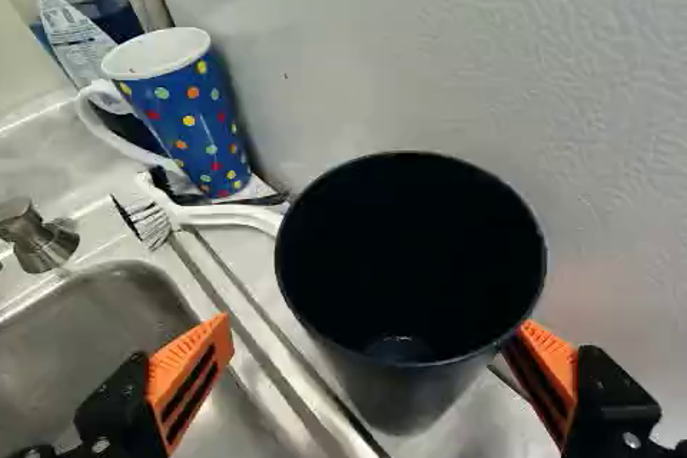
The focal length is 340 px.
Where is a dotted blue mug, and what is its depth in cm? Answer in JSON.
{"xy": [189, 120], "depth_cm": 29.4}
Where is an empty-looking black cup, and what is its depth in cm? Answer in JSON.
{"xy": [410, 259], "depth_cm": 17.9}
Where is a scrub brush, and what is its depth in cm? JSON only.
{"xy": [213, 213], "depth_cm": 32.2}
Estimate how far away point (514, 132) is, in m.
0.132
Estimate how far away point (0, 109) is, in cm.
33.2
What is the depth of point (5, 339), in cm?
30.4
